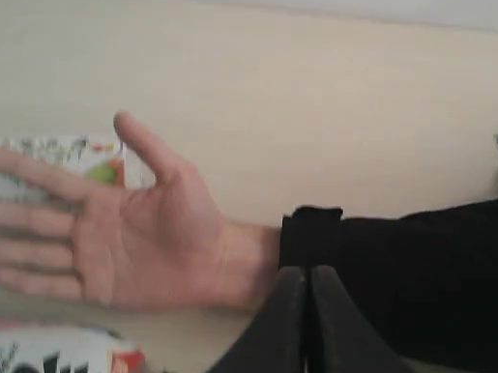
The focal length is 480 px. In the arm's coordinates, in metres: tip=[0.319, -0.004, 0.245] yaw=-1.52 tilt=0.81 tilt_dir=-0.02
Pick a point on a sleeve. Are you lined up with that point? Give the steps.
Sleeve: pixel (461, 266)
Where the gripper would land if lowered vertically: (270, 369)
Gap right in the image ≈ 0.127 m
Gap up in the image ≈ 0.064 m
Image right, in the arm's axes = (cos(yaw), sin(yaw)) = (cos(-1.52), sin(-1.52)) = (0.051, -0.999)
Image up, in the arm's axes = (-sin(yaw), cos(yaw)) = (0.999, 0.051)
Move = gap right × image right + gap up × image up = 0.127 × (0.051, -0.999) + 0.064 × (0.999, 0.051) = (0.070, -0.124) m
Goal = tip + move = (0.319, -0.004) + (0.070, -0.124) = (0.389, -0.128) m
Length of the move = √(0.070² + (-0.124)²) = 0.142 m
Lined up (within 0.02 m)? 0.142 ≥ 0.02, so no
